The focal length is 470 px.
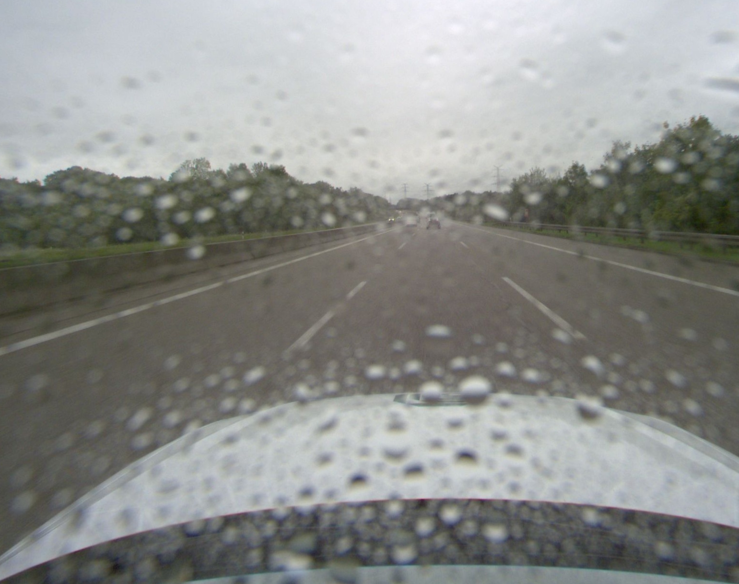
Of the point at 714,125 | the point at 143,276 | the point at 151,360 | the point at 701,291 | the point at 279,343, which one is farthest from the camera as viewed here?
the point at 714,125

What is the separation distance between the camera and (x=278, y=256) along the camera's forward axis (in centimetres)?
2105

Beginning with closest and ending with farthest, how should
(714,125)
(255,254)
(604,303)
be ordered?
(604,303), (255,254), (714,125)

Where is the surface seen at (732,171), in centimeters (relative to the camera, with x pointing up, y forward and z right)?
(538, 1918, 1688)

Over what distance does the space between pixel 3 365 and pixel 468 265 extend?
1140cm

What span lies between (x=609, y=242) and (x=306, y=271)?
52.7 ft

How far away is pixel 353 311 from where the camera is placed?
8058mm

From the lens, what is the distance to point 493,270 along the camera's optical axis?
13223mm

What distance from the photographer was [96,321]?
8.09m

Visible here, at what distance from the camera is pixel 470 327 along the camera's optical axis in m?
6.51

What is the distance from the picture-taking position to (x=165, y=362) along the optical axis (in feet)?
18.6

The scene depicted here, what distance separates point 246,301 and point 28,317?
347cm

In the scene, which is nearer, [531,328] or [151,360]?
[151,360]

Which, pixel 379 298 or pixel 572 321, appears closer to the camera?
pixel 572 321

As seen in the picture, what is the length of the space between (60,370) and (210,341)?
4.94 ft

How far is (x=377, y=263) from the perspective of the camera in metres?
16.6

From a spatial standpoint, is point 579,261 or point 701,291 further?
point 579,261

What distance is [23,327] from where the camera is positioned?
7.86 metres

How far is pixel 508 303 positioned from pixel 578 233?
2482 cm

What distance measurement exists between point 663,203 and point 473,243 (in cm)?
1110

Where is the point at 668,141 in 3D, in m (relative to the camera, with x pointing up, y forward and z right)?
(8.79, 25.13, 18.08)

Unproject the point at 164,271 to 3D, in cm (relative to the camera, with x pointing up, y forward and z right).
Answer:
(65, 1384, -560)

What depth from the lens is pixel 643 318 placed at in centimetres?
655
